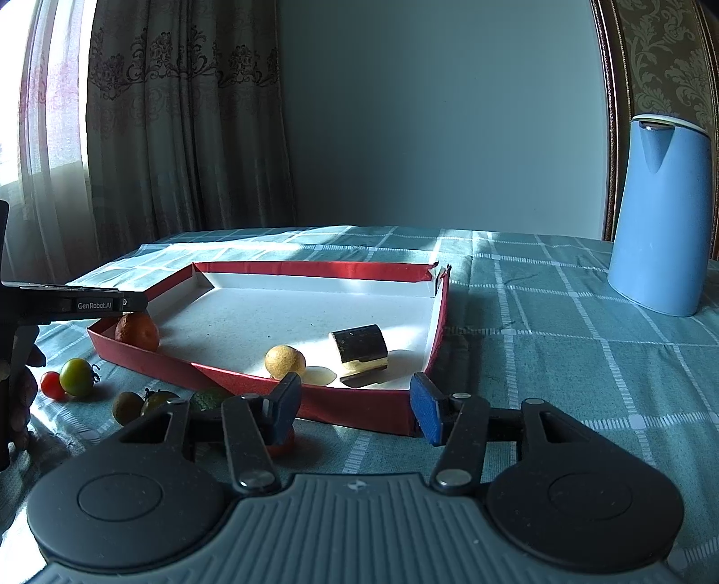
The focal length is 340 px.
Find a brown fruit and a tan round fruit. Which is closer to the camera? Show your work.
Brown fruit: at (135, 329), depth ≈ 24.9 cm
Tan round fruit: at (283, 360), depth ≈ 22.2 cm
Depths: 22.2 < 24.9
Closer: tan round fruit
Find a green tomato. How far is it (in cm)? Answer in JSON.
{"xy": [78, 378], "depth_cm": 20.8}
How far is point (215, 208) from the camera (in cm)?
109.7
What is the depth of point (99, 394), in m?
0.220
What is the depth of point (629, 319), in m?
0.269
